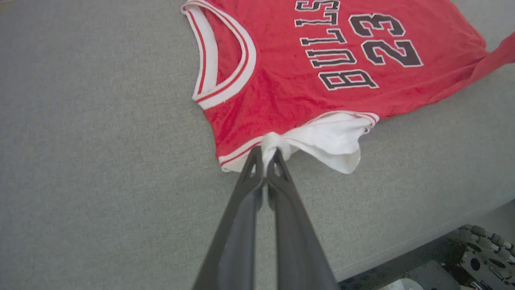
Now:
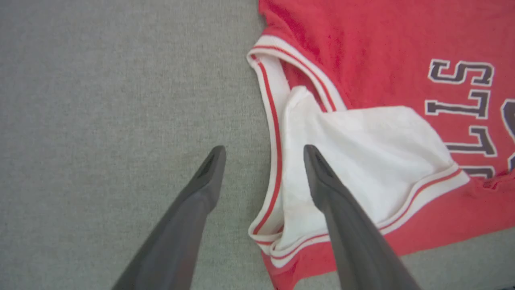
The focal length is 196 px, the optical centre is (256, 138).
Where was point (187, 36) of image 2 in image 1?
[163, 89]
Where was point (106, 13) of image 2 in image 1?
[94, 80]
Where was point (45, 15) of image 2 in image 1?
[40, 89]
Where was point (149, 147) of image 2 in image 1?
[148, 177]
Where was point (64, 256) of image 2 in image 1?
[90, 281]
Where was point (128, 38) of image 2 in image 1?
[116, 97]
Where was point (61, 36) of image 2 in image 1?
[58, 104]
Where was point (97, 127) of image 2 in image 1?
[102, 170]
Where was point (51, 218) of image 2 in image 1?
[74, 251]
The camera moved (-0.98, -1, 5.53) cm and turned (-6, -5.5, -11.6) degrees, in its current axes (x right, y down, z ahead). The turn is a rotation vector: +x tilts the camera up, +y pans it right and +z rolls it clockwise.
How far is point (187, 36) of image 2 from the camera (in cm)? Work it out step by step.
In image 1: (163, 89)
Lens distortion: small
With the camera's turn undone = (163, 89) rotated by (6, 5.5, 11.6) degrees = (196, 53)
Disparity in y = 53 - 36 = 17 px
Pixels from centre = 53 - 138 = -85 px
Depth = (focal length * move down - pixels from centre * move ahead) / disparity = (196 * (-1) - (-85) * 5.53) / 17 = (-196 - (-470.05)) / 17 = 274.05 / 17 = 16.1 cm
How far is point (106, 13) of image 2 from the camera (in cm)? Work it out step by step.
In image 1: (94, 80)
Lens distortion: too large to triangulate
Depth by eye ≈ 17.4 cm
